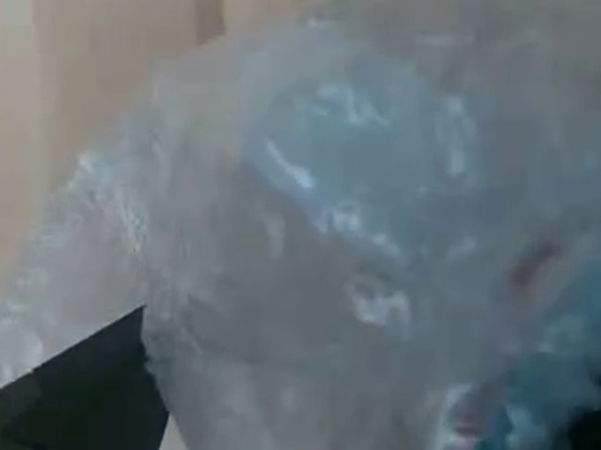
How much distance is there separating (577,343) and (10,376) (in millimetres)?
109

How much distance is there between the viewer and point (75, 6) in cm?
12.1

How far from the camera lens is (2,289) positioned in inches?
4.97

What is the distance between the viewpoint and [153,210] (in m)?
0.118

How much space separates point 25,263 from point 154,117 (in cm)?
4.2

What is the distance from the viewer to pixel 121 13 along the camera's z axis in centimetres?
12.3

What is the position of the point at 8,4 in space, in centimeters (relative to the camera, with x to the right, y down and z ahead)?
(-6.0, -4.5, 11.9)

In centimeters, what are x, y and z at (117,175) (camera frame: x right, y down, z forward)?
(-3.7, -1.0, 12.1)

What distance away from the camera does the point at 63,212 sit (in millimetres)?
122

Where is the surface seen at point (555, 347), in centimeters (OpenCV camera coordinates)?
(3.5, 1.7, 8.6)

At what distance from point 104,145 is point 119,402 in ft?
0.213

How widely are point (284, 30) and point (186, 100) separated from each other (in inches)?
0.98

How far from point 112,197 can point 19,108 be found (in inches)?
1.11

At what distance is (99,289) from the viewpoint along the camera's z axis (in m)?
0.118

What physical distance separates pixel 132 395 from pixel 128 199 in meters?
0.050

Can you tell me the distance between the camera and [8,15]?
119 millimetres

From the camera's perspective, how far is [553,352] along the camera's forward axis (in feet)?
0.279

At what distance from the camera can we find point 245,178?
0.117 m
